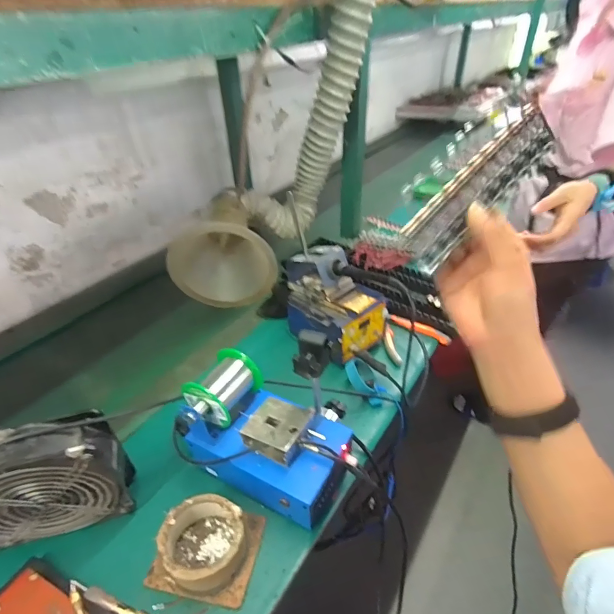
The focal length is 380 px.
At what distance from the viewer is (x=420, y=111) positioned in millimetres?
2084

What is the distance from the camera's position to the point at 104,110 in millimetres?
871

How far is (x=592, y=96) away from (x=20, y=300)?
1.213 m

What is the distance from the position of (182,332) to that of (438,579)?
719 millimetres

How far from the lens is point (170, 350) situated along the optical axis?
2.390ft

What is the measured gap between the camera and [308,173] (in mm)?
876

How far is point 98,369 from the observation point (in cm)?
68.8

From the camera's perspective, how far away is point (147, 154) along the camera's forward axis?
977 millimetres

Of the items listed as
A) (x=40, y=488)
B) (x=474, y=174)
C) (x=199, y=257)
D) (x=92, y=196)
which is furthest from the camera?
(x=92, y=196)

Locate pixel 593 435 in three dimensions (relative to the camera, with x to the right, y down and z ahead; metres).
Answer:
(1.657, 0.757, 2.147)

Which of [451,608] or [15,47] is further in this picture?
[451,608]

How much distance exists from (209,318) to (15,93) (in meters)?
0.516

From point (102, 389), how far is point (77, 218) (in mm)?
409

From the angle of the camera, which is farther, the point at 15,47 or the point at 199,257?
the point at 199,257

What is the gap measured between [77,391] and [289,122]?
42.77 inches

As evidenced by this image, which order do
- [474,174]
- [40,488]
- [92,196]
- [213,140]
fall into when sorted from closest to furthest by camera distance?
1. [474,174]
2. [40,488]
3. [92,196]
4. [213,140]

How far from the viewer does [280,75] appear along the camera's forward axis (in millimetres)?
1248

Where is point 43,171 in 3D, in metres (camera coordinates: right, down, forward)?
(-0.518, -0.260, 0.796)

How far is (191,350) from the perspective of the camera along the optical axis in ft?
2.404

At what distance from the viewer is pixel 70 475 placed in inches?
14.62

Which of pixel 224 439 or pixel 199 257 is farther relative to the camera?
pixel 199 257

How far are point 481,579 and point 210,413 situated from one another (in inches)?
25.56

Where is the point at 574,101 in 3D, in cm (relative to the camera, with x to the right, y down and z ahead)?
(54.7, -41.3, 83.6)
